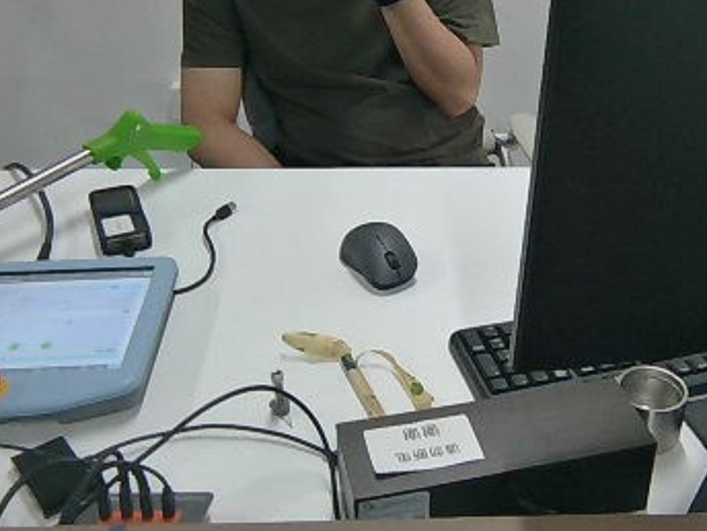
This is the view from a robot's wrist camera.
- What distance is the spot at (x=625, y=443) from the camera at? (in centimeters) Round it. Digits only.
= 69
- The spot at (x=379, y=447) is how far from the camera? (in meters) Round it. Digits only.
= 0.70
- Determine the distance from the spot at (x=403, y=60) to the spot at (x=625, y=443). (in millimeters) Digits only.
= 867
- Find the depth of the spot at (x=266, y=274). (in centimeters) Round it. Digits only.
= 103
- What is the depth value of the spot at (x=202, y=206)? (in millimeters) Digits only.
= 1153
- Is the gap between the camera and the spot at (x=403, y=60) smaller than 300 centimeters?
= Yes.
